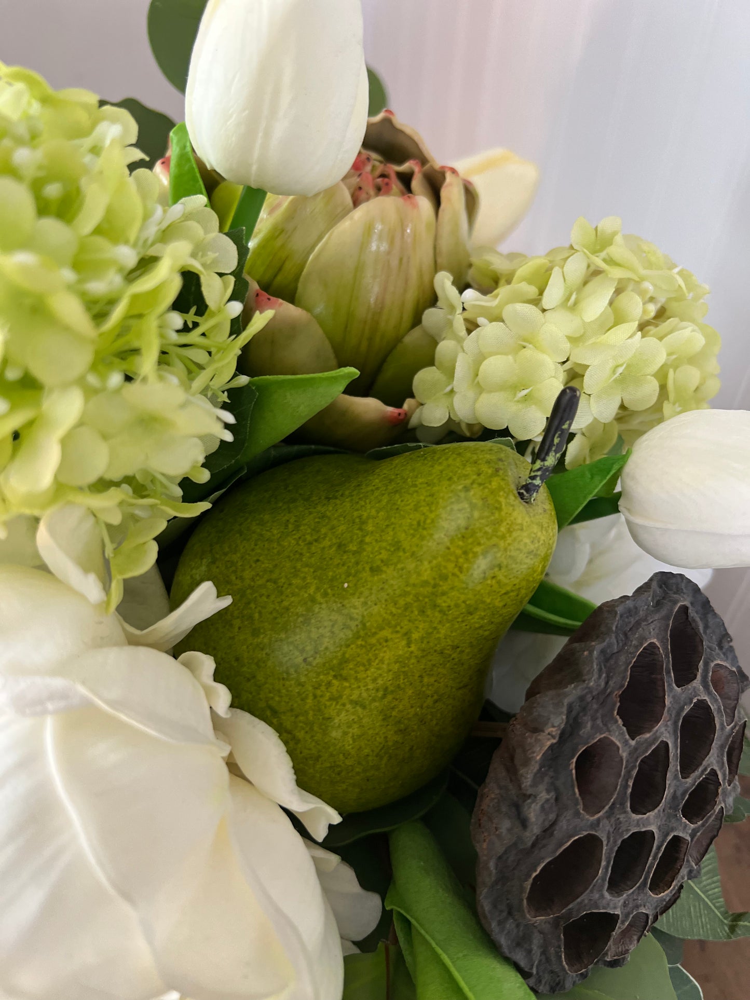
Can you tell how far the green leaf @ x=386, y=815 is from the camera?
0.26 meters
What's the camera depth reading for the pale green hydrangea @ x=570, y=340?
0.25 meters
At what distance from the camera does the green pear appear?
0.22 meters
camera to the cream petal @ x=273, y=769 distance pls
0.22 meters
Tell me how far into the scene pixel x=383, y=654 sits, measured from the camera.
0.22 meters
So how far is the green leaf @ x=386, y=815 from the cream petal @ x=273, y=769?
0.05 meters
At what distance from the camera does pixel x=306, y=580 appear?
0.23 meters
